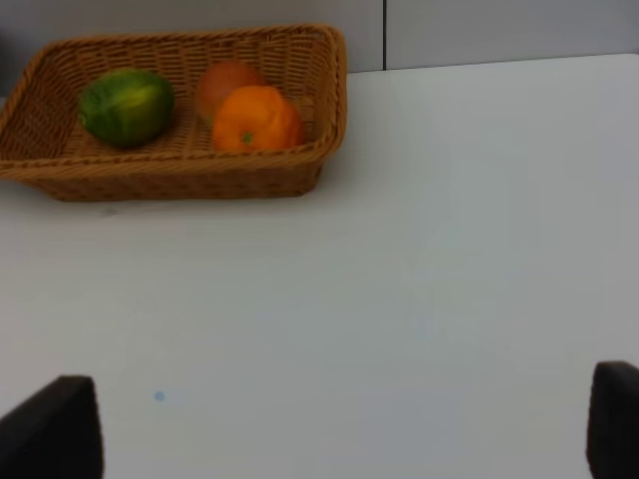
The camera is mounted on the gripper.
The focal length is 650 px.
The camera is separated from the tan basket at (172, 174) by 51.6 centimeters.
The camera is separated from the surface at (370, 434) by 39.9 centimeters.
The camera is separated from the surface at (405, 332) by 44.8 centimeters.
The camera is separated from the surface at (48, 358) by 45.8 centimeters.
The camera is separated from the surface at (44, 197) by 57.5 centimeters.
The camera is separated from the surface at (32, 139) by 56.9 centimeters.
